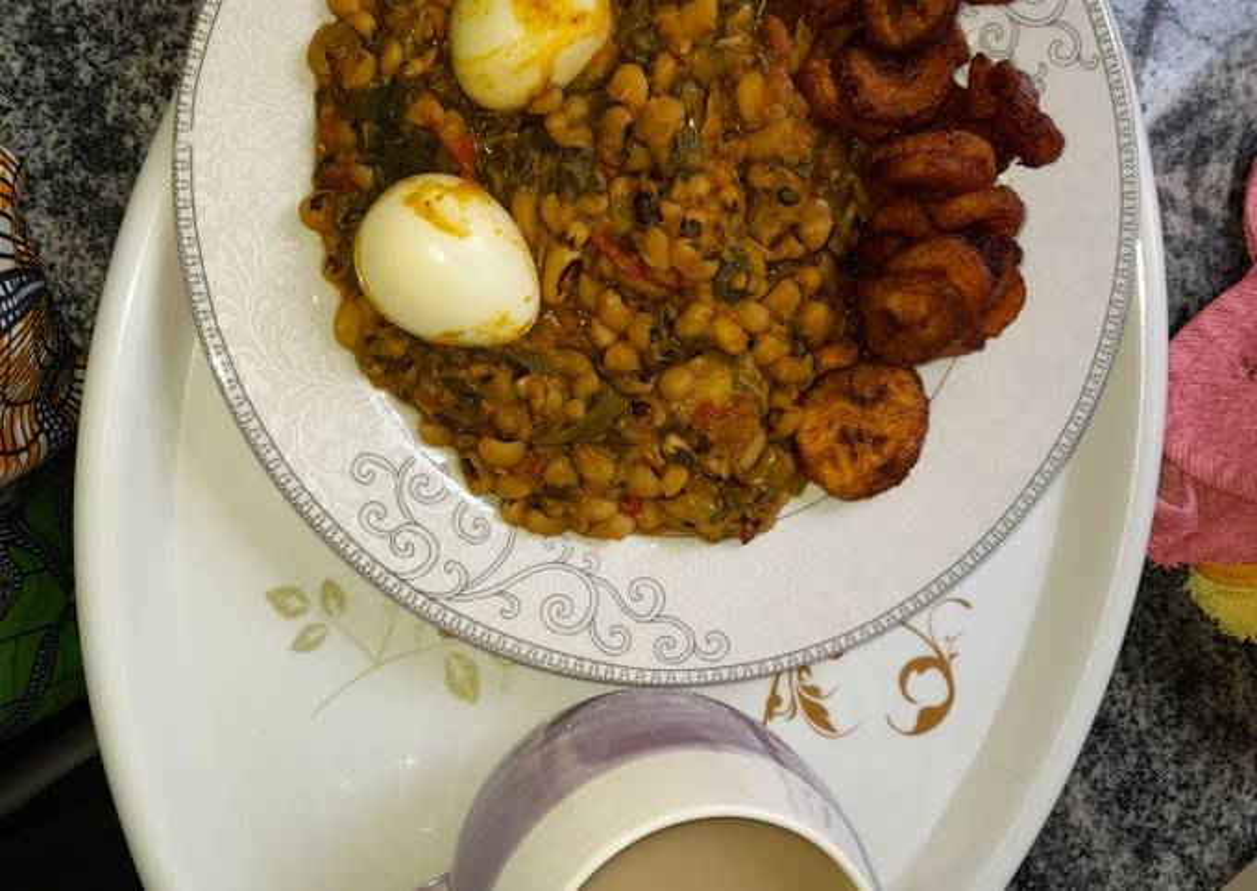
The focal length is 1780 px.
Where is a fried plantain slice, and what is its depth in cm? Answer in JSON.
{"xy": [862, 429], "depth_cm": 50.3}
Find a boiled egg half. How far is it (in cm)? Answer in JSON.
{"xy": [446, 263], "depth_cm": 46.9}
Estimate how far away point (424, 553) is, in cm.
49.1
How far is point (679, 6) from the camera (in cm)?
48.7
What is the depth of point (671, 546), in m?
0.51
